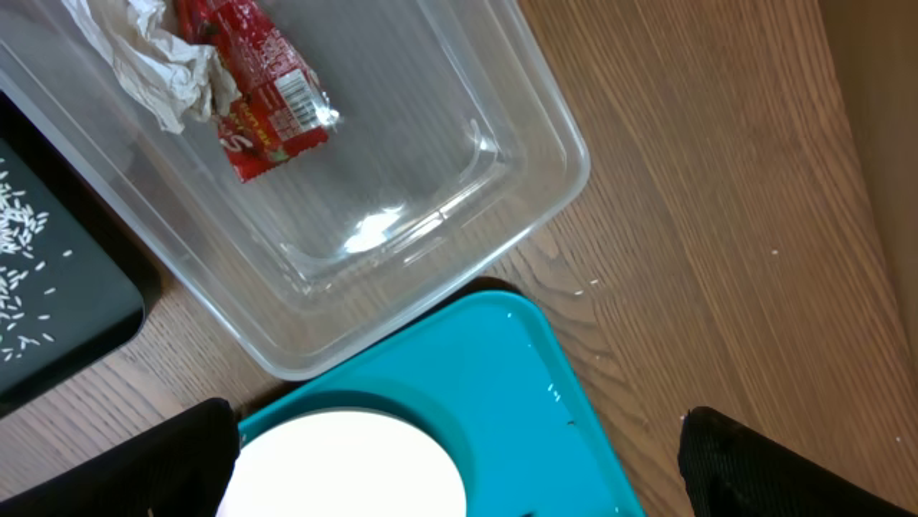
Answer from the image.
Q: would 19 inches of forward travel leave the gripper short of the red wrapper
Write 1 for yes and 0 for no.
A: 0
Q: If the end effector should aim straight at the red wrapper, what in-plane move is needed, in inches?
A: Left by 4.0 inches; up by 1.2 inches.
